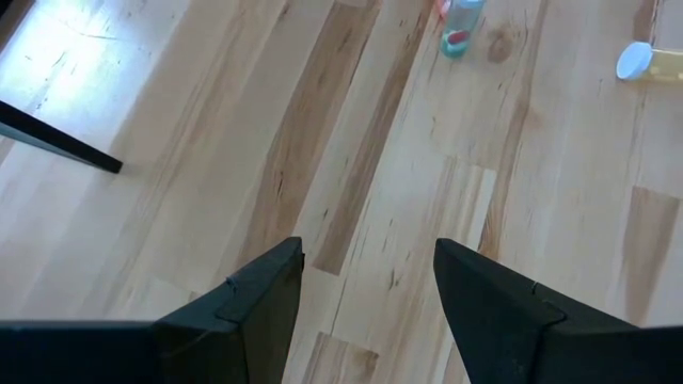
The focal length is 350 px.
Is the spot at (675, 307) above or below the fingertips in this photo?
Below.
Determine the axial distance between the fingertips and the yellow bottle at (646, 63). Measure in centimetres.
17.3 centimetres.
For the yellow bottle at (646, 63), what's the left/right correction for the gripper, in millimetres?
Right: 211 millimetres.
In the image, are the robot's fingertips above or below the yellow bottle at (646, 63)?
Below.
